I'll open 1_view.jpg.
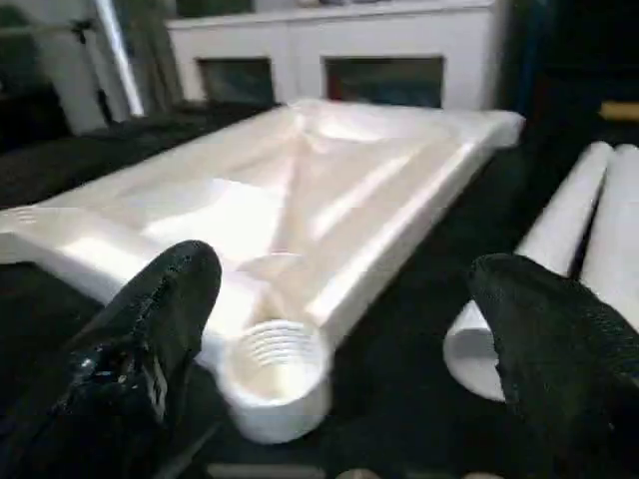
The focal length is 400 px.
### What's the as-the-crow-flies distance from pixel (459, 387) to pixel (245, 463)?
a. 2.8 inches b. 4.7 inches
b

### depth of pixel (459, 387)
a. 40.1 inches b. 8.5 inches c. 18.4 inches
b

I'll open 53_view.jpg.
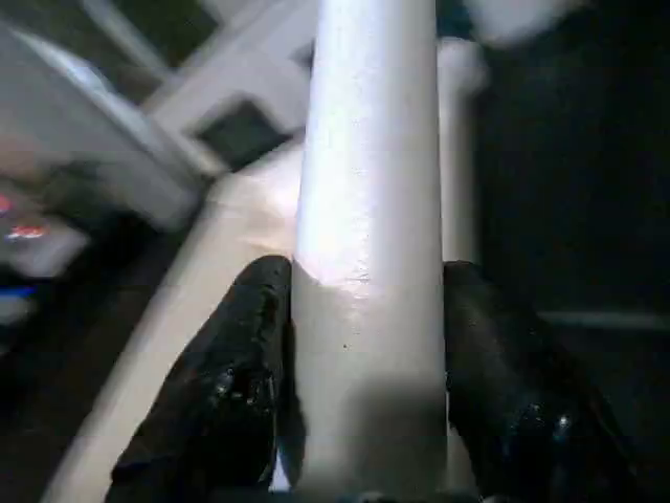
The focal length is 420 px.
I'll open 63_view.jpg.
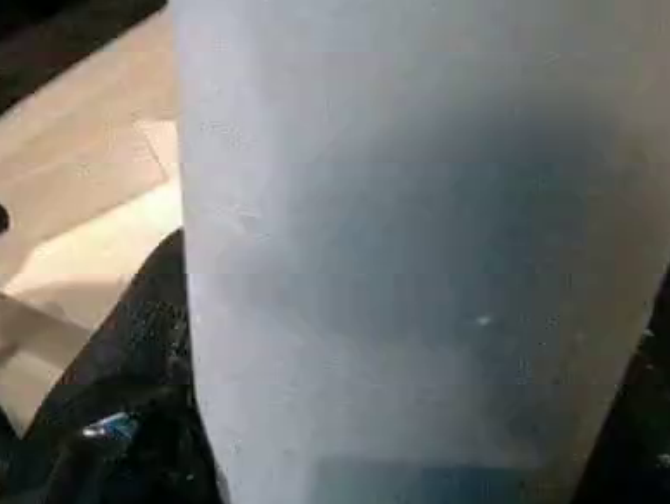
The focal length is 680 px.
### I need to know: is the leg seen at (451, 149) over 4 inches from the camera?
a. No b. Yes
a

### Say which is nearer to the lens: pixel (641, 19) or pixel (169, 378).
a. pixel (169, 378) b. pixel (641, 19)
b

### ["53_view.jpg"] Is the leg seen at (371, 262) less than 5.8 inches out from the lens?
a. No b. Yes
b

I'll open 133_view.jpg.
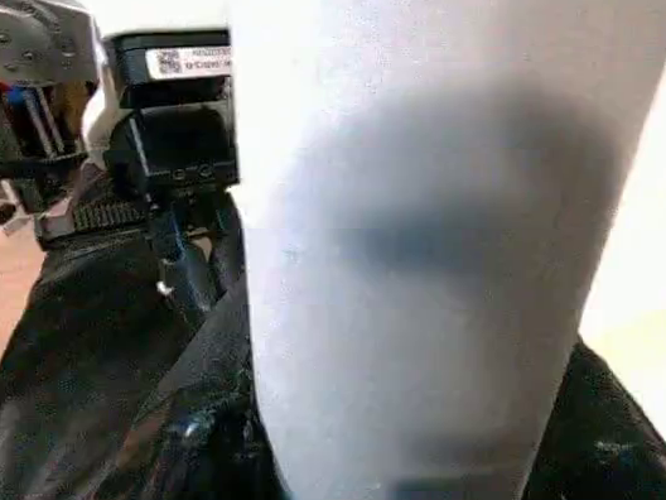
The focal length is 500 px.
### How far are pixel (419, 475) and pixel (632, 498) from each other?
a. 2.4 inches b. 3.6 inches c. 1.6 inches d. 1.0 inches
d

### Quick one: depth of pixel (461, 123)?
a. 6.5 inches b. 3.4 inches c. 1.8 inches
c

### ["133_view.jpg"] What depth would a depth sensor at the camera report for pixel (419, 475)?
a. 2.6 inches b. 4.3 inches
a

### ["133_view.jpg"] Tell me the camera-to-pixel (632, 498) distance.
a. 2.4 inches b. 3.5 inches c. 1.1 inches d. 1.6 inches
a

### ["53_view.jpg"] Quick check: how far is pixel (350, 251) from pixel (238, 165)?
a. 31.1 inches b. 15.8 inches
a

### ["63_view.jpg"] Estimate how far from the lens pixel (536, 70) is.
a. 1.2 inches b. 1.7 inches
b

